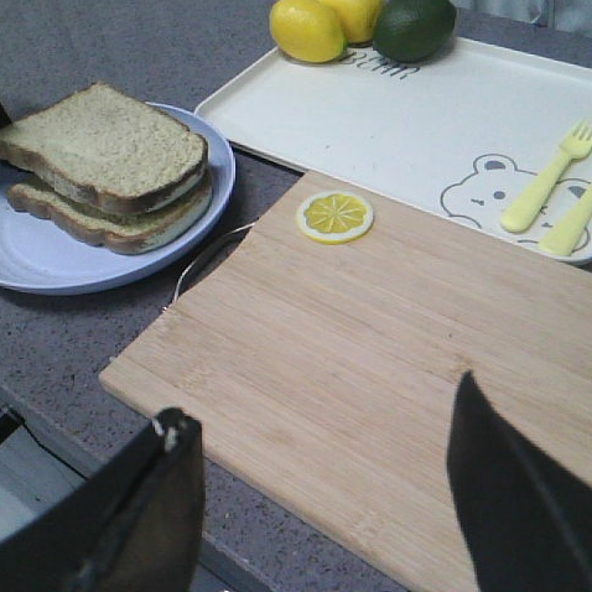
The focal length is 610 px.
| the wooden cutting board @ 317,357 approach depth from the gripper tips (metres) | 0.241 |
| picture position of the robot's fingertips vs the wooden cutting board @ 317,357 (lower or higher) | lower |
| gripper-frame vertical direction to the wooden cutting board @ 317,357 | down |
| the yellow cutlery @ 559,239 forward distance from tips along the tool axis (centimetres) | 33.5 |
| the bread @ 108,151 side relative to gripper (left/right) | left |
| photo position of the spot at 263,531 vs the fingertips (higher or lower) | lower |
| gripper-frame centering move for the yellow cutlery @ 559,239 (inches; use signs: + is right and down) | (7.0, 2.3) |
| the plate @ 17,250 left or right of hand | left |
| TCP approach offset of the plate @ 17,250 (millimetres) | 351 |
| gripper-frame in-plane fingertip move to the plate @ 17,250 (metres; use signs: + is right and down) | (-0.230, 0.074) |
